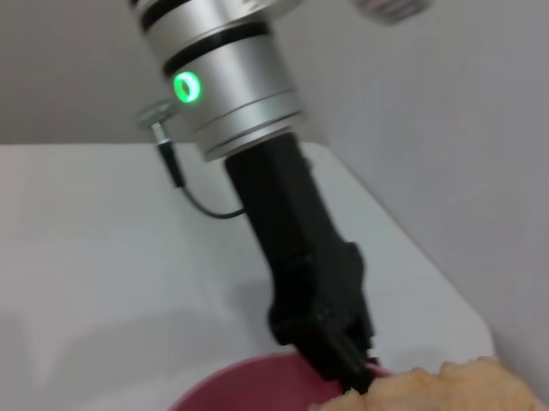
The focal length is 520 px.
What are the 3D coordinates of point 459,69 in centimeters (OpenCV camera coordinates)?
(17.9, -13.7, 52.3)

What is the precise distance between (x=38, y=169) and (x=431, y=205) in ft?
1.434

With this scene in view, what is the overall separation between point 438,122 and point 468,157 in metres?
0.056

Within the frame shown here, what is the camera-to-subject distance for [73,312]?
422 mm

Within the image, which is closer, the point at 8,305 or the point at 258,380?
the point at 258,380

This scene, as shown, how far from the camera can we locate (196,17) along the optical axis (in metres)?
0.233

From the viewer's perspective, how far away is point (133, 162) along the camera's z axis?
63.0 cm

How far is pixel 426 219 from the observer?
59.0 centimetres

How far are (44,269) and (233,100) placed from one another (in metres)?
0.300

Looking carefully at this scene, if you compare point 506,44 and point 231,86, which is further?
point 506,44

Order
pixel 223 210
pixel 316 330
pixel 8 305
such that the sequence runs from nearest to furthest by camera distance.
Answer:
pixel 316 330, pixel 8 305, pixel 223 210

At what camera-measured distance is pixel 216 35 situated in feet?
0.773

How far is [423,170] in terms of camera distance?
1.919ft

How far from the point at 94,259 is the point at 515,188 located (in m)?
0.387

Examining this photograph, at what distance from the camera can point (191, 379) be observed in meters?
0.396

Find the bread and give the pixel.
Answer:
(420, 390)

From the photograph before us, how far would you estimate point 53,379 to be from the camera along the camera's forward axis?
1.215 ft

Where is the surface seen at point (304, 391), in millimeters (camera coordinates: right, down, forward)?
(13, 99, 279)
